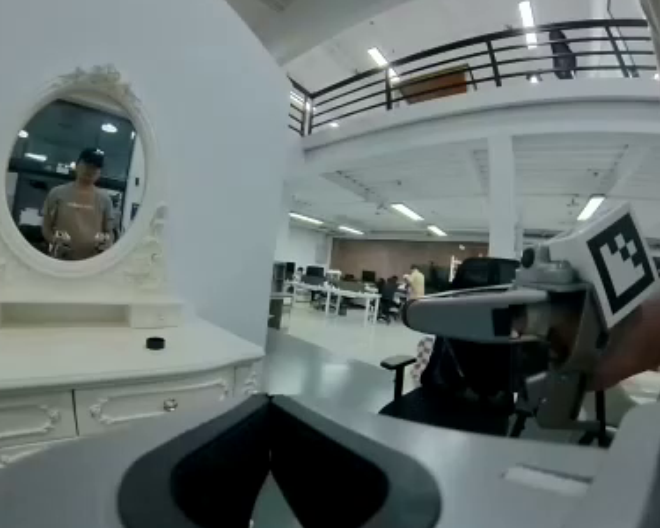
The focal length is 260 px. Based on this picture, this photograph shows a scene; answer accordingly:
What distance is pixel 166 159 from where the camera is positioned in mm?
825

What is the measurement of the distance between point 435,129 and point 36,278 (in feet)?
11.415

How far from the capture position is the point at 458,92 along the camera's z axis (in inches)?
113.18

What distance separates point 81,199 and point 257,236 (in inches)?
31.10

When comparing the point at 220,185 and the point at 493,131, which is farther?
the point at 493,131

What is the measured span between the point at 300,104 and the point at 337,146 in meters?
0.967

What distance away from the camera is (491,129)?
8.118 feet

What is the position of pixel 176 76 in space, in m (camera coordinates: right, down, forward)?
(-0.569, -0.762, 0.808)

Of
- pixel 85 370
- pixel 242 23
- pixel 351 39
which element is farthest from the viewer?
pixel 351 39

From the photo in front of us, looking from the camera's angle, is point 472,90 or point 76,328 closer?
point 76,328

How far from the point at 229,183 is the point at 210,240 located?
274 mm

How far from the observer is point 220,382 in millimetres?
636

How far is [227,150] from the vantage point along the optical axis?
3.488 ft

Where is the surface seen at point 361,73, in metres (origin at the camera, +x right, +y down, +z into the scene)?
(0.573, -2.777, 3.477)

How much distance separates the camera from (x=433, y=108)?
273.2cm

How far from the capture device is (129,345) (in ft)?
1.803

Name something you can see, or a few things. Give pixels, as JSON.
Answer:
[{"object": "oval mirror", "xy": [71, 182]}]

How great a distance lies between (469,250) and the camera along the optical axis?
581.6 centimetres
